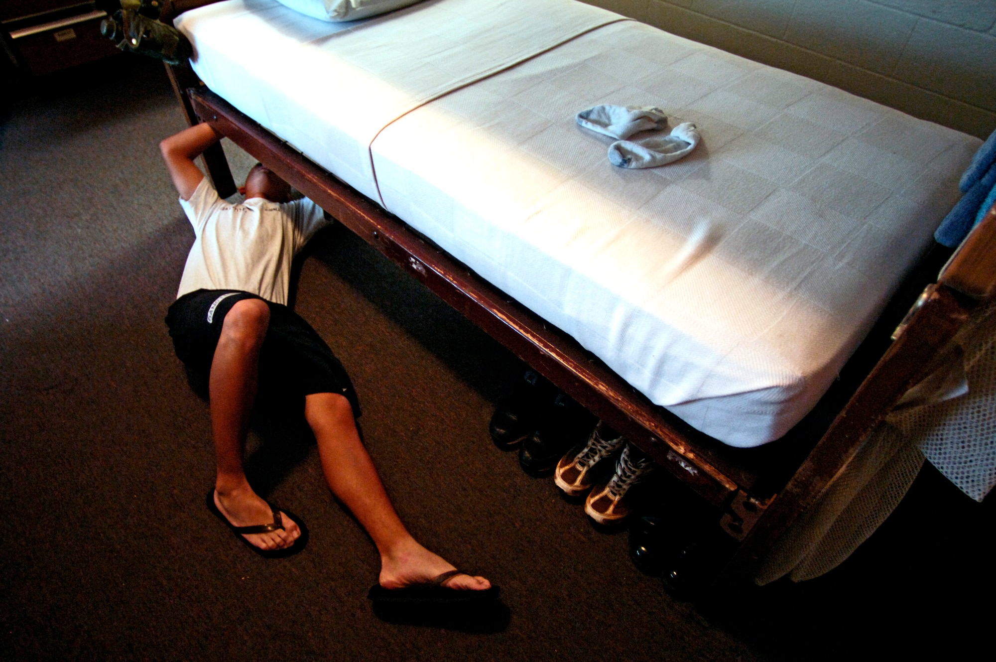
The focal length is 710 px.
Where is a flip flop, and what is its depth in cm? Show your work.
Pixel: (431, 593)
Opposite edges: (366, 595), (497, 591)
Span in the image = sqrt((497 - 366)^2 + (595 - 591)^2) = 131 px
Real span ≈ 24.9 cm
Depth = focal length * real span / span in the image = 710 * 24.9 / 131 = 135.0 cm
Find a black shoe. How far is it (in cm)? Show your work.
Pixel: (520, 410)
Opposite edges: (497, 446), (542, 377)
Span in the image = sqrt((542 - 497)^2 + (446 - 377)^2) = 82 px
Real span ≈ 19.1 cm
Depth = focal length * real span / span in the image = 710 * 19.1 / 82 = 165.4 cm
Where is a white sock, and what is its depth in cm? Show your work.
Pixel: (654, 149)
Opposite edges: (608, 160), (700, 138)
Span in the image = sqrt((700 - 608)^2 + (160 - 138)^2) = 95 px
Real span ≈ 18.3 cm
Depth = focal length * real span / span in the image = 710 * 18.3 / 95 = 136.8 cm
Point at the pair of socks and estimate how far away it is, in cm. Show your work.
Pixel: (634, 125)
Opposite edges: (574, 118), (693, 149)
Span in the image = sqrt((693 - 574)^2 + (149 - 118)^2) = 123 px
Real span ≈ 24.7 cm
Depth = focal length * real span / span in the image = 710 * 24.7 / 123 = 142.6 cm
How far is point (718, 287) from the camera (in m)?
1.154
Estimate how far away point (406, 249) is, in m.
1.543
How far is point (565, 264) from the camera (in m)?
1.227
